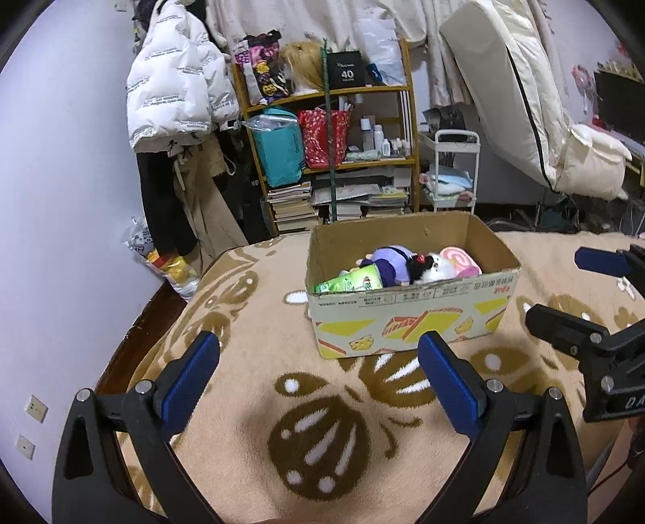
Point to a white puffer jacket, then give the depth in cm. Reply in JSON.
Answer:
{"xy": [177, 77], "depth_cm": 52.0}

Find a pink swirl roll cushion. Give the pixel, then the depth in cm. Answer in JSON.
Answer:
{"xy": [460, 260], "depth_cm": 31.7}

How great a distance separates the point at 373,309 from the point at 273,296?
8.63 inches

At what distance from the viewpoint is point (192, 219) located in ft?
3.20

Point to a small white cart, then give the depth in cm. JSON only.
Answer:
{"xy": [452, 173], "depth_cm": 92.1}

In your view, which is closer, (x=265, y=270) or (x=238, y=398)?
(x=238, y=398)

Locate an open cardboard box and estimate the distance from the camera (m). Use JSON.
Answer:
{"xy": [411, 319], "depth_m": 0.246}

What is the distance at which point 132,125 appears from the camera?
0.49 m

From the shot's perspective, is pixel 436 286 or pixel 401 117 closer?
pixel 436 286

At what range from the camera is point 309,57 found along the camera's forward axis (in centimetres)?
74.2

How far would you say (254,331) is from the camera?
0.35m

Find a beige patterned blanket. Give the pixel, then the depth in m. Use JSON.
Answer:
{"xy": [250, 323], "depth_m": 0.369}

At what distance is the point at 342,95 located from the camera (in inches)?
32.65

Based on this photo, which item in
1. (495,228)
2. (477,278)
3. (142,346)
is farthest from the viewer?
(495,228)

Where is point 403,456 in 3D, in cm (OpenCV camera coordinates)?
(8.6, 19.7, 18.6)

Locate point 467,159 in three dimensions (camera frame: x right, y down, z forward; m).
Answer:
(0.741, -0.520, 1.004)

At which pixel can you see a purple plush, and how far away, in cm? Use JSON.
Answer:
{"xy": [389, 262], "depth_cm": 30.9}

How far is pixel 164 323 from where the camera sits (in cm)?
107.6

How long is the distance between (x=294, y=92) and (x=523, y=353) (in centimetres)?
114.9

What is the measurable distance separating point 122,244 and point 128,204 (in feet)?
0.60

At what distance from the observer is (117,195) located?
0.80 m

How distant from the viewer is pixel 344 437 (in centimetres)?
21.6

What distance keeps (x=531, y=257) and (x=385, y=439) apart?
1.480 feet
